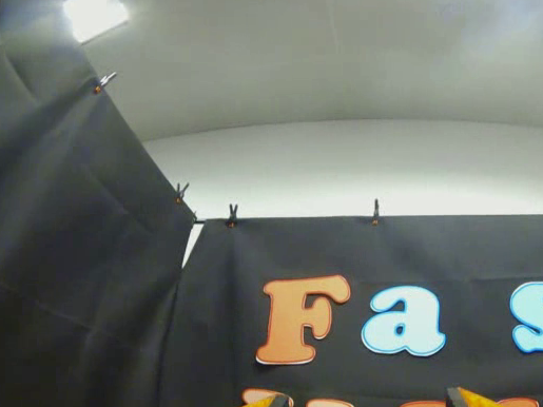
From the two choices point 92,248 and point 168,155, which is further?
point 168,155

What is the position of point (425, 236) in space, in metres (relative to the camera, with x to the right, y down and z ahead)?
(0.398, 0.095, 0.806)

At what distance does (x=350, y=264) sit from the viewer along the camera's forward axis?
836 millimetres

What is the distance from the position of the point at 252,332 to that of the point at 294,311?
0.131m

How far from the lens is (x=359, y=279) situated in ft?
2.627

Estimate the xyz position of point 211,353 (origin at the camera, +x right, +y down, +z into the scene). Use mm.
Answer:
(-174, 421, 775)

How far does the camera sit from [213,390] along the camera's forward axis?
2.380 ft

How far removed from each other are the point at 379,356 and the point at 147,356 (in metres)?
0.564

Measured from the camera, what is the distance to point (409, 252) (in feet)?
2.612

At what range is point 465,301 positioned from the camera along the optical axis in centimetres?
65.7

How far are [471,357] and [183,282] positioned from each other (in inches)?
29.74

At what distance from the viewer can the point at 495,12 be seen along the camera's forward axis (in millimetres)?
829

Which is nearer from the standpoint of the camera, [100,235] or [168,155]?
[100,235]

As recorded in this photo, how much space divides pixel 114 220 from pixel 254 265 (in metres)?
0.400

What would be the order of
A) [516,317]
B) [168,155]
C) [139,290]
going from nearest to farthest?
[516,317]
[139,290]
[168,155]

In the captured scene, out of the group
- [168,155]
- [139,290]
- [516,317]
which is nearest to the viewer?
[516,317]

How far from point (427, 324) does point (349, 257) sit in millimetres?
282

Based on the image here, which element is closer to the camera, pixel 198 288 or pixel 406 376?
pixel 406 376

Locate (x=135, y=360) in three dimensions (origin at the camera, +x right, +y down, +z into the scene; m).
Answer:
(-0.363, 0.410, 0.703)

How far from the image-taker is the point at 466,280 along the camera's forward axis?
684 millimetres

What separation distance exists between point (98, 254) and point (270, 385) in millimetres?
532

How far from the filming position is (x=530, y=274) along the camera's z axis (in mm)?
631

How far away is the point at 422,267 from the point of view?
2.493 ft
